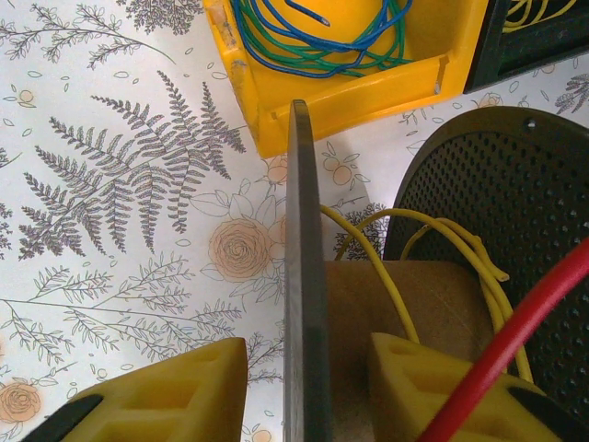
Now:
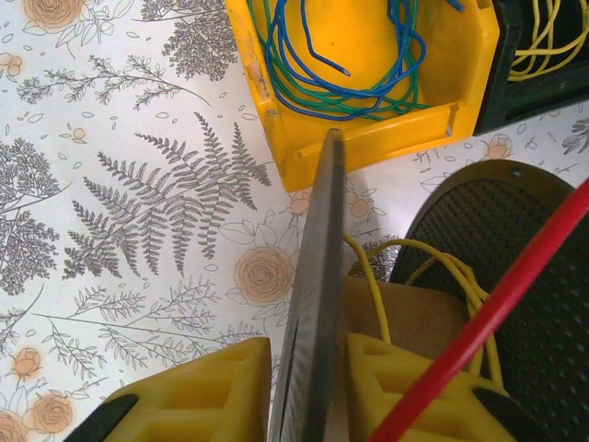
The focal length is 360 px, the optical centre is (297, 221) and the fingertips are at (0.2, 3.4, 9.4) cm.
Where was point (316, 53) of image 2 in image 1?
[291, 1]
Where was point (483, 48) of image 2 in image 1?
out of view
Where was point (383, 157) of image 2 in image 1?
[366, 117]
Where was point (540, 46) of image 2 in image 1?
out of view
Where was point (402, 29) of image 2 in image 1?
out of view
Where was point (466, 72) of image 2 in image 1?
[457, 19]
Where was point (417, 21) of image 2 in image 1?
out of view
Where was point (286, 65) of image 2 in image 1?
[258, 15]
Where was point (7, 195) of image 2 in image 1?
out of view
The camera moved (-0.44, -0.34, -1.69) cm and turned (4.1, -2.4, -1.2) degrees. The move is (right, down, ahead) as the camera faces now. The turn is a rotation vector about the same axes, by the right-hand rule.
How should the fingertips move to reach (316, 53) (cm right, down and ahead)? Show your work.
Same point in image 1: (291, 1)
Lens distortion: small, but the parallax is too slight for a reliable depth
Depth ≈ 22.2 cm
Right of the camera = (x − centre x) × depth ÷ focal length = (316 − 297) × 22.2 ÷ 360 = 1.2 cm
Down from the camera = (y − centre y) × depth ÷ focal length = (53 − 221) × 22.2 ÷ 360 = -10.4 cm
Offset = (right, down, depth) − fingertips = (1.2, -10.4, 22.2) − (0.2, 3.4, 9.4) = (1.0, -13.8, 12.8) cm
Between the fingers? no
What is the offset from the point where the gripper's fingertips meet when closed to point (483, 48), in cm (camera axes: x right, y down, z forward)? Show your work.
Same point in image 1: out of view, so can't triangulate
Depth ≈ 17.3 cm
Right of the camera ≈ 9.1 cm
Down from the camera ≈ -8.4 cm
Offset = (right, down, depth) − fingertips = (9.1, -8.4, 17.3) − (0.2, 3.4, 9.4) = (8.9, -11.8, 7.9) cm
Between the fingers? no
